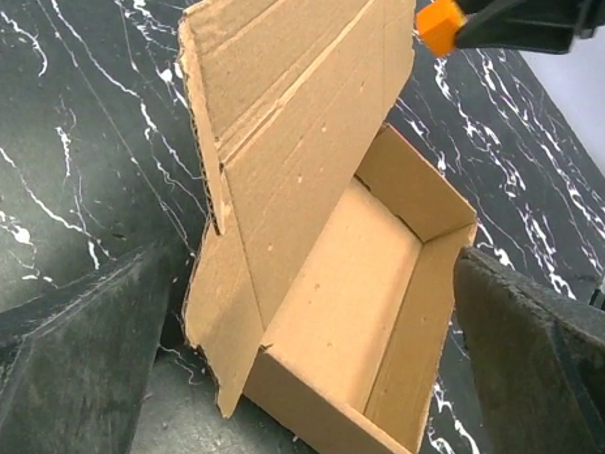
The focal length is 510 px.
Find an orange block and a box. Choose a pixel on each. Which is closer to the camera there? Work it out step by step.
Orange block: at (442, 17), depth ≈ 37.0 cm
Box: at (296, 56), depth ≈ 18.9 cm
Depths: 18.9 < 37.0
Closer to the camera: box
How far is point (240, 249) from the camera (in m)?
0.176
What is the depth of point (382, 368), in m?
0.307
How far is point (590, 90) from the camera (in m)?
0.700
